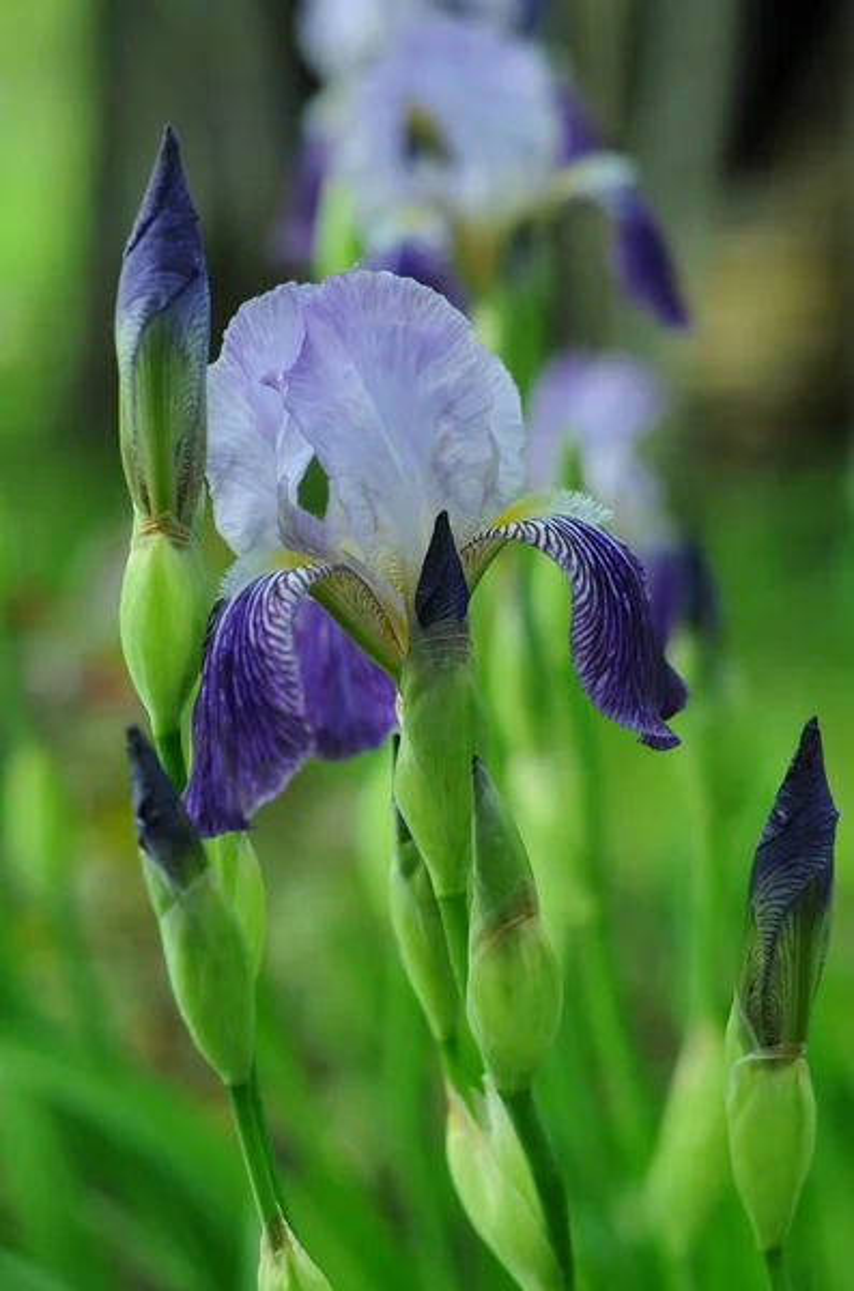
More than 100 millimetres wide: is that true of the iris flower near (377, 532)?
nope
Could you tell me the width of the flower bud near (779, 999) in millimeters? Just the number.
11
How big is the flower bud near (779, 999) along its longest side in millimeters? Just the number.
81
